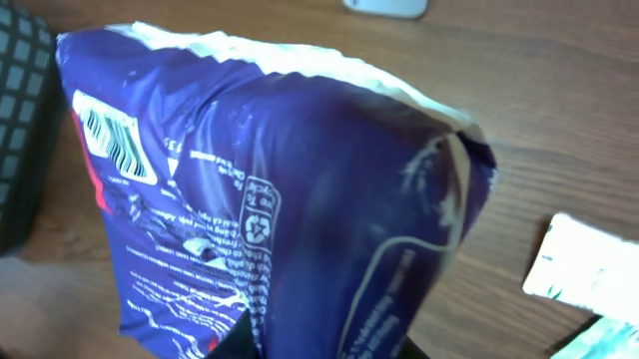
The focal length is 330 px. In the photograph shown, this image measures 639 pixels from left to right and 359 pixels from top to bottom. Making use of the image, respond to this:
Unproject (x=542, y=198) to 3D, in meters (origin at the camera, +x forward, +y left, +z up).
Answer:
(0.295, -0.208, -0.019)

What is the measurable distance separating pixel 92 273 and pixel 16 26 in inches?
12.42

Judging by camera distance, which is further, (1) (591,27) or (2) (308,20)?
(2) (308,20)

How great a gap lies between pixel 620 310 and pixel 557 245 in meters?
0.073

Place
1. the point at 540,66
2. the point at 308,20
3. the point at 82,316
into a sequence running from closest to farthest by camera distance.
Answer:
the point at 540,66 < the point at 308,20 < the point at 82,316

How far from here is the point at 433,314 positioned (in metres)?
0.311

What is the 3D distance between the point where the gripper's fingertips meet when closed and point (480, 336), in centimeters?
27.9

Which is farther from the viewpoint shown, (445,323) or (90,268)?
(90,268)

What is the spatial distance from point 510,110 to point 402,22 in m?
0.143

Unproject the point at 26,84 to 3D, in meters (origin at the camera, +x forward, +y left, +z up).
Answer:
(0.401, 0.363, 0.117)

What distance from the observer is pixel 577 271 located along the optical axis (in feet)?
0.864

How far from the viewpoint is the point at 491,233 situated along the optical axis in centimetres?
30.3

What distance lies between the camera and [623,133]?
282 millimetres

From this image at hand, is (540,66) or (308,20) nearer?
(540,66)

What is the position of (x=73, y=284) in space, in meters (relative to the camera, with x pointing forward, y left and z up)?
(0.435, 0.330, -0.145)

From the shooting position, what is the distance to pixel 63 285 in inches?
17.28

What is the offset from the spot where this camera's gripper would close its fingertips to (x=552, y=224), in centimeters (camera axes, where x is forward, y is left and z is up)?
(17.7, -20.0, -0.5)

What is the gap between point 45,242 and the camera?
454 mm

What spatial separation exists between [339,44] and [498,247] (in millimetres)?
265

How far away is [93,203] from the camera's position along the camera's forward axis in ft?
1.426

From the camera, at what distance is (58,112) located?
1.481 feet

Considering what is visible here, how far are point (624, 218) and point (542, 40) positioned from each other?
17.7 centimetres

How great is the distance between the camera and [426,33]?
0.336 meters

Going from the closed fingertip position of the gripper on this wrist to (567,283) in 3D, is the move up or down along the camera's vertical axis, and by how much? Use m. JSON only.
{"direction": "down", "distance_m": 0.054}

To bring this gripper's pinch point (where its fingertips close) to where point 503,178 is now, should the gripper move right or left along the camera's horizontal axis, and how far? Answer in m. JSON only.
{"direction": "right", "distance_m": 0.177}

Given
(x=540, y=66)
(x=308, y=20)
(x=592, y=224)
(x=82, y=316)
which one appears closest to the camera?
(x=592, y=224)

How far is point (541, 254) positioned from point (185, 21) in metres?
0.477
